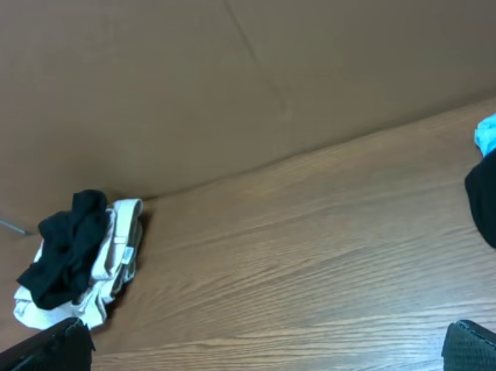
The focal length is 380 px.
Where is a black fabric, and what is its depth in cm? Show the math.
Position in the image: (54, 278)
Endpoints: (43, 309), (88, 191)
Apparent size = sqrt((88 - 43)**2 + (309 - 191)**2) = 126 px
True size ~ 25.6 cm
Distance = focal length * true size / apparent size = 380 * 25.6 / 126 = 77.2 cm
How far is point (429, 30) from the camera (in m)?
0.595
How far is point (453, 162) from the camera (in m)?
0.672
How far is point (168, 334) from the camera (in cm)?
72.1
